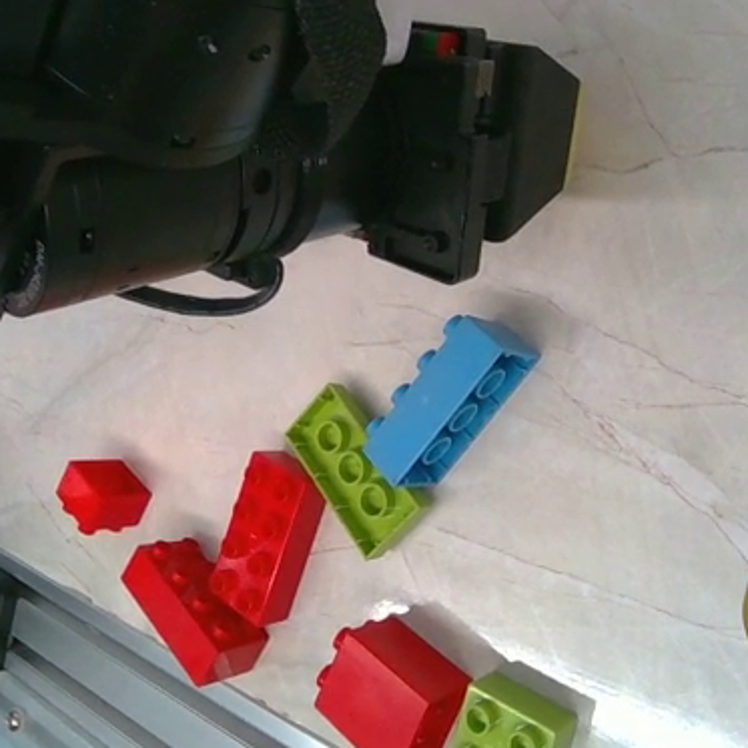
- For an observer opposite the camera and looking at it, does the chunky red brick at (394, 686) appear to the right of the long red brick at (271, 536)?
= no
- If the arm must grab whichever item is horizontally nearer the left edge of the image, which does it take, the chunky red brick at (394, 686) or the small lime green brick at (510, 732)?
= the chunky red brick
- If a scanner bar swept this photo starting at its right side, which would it pass over later, the small red brick at (103, 496) or the small lime green brick at (510, 732)?
= the small red brick
- If the small red brick at (103, 496) had been mistakenly moved to exactly where the long red brick at (271, 536) is, which way would it need to go back in the image, left or right?
= left
